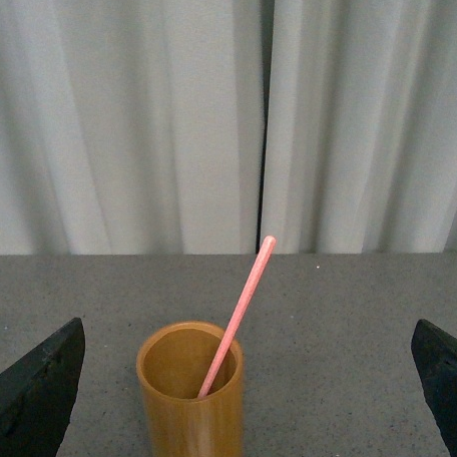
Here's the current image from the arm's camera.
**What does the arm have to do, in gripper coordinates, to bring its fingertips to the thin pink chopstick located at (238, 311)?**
right 15 mm, down 131 mm and forward 163 mm

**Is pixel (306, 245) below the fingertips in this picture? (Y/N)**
N

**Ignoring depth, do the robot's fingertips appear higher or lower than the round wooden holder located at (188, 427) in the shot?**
higher

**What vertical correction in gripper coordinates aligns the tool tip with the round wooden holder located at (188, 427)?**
down 188 mm

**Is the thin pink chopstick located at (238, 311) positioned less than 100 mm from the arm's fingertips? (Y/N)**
N

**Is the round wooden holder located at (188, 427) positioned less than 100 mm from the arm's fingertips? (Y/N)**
N

